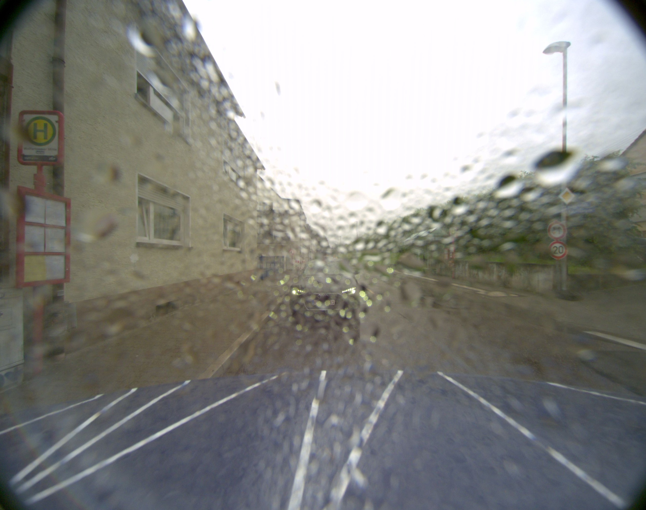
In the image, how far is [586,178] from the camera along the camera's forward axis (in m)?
8.01

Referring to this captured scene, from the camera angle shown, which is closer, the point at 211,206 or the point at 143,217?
the point at 143,217

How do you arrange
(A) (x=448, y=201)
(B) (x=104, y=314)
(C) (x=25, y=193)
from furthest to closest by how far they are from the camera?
(A) (x=448, y=201) > (B) (x=104, y=314) > (C) (x=25, y=193)

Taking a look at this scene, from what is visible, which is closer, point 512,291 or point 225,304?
point 225,304

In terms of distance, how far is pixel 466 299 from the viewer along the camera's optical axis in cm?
862

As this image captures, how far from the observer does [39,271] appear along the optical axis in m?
2.61

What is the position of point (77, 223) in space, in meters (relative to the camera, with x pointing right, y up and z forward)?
(-3.68, 0.50, 3.39)

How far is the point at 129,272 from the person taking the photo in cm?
428

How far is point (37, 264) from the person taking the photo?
8.47 feet

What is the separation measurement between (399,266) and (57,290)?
22.8 metres

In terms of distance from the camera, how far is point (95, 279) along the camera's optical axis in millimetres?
3647

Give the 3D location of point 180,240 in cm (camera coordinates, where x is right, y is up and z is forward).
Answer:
(-390, 47, 614)

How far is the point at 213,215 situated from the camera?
7.61 m

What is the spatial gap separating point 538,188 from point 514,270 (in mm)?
3816

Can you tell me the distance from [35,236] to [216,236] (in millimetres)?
5353

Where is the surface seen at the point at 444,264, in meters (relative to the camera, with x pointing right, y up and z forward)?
(8.18, -0.44, 15.37)

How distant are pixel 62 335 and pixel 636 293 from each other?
44.6 ft

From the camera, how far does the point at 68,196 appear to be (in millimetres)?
3264

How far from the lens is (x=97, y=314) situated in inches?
144

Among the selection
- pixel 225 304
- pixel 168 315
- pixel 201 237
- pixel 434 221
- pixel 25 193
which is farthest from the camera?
pixel 434 221

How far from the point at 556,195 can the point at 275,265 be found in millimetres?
16187

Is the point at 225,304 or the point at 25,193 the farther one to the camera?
the point at 225,304

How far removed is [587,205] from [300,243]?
24393mm
